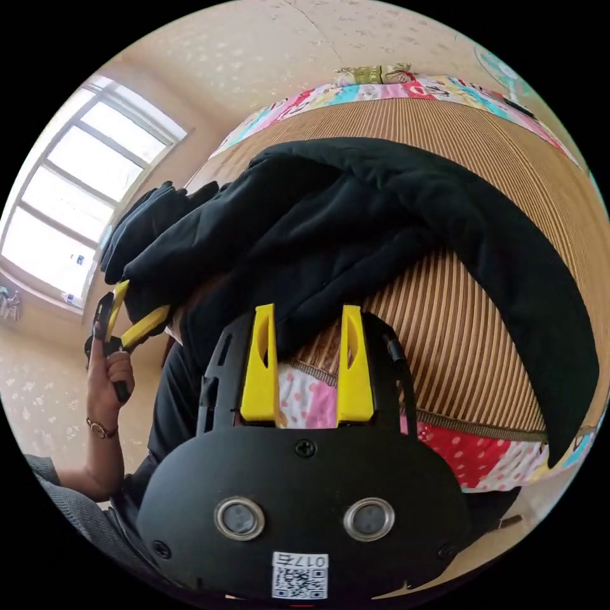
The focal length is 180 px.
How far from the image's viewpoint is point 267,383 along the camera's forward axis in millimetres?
70

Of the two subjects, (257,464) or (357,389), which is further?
(357,389)

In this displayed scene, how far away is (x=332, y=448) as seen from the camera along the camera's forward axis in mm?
44

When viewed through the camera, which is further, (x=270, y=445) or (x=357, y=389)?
(x=357, y=389)

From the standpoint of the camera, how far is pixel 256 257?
210 mm

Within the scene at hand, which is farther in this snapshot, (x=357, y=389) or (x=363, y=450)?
(x=357, y=389)

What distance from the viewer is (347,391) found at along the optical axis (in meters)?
0.068

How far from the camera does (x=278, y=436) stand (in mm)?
47

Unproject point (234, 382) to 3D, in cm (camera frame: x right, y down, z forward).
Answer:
(-3.1, 3.1, 6.9)

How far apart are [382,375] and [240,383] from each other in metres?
0.063

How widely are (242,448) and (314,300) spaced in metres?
0.139

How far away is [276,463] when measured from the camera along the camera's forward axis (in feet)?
0.131

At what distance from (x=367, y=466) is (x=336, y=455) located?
0.033 ft

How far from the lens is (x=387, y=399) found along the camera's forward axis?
0.206 feet

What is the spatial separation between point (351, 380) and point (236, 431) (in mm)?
50

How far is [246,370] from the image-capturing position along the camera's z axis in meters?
0.076

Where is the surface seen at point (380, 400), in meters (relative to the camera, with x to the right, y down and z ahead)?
(0.030, 0.036, 0.063)

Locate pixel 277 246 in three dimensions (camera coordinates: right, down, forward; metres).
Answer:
(-0.033, -0.076, 0.198)

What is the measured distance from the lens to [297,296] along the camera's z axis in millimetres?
183

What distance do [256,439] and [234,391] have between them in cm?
2.6

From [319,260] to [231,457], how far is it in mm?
180
